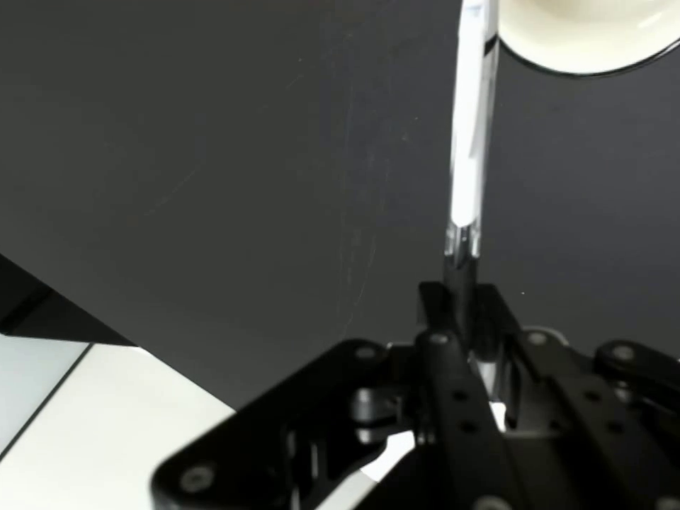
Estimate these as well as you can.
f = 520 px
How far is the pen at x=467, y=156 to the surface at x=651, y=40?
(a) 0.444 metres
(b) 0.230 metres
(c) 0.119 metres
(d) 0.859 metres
c
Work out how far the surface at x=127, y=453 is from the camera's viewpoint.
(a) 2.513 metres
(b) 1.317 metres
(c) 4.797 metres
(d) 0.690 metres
b
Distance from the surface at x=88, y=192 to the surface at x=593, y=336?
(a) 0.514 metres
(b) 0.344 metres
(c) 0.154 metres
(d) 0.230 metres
a
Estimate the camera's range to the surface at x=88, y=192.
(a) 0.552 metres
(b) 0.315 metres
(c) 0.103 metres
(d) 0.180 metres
a
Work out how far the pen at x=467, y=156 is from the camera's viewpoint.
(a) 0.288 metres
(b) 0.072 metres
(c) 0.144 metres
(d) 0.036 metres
c
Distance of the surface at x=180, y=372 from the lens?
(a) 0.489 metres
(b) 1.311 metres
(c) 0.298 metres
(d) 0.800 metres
d
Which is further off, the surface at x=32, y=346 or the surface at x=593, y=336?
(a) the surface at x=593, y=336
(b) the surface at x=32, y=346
b
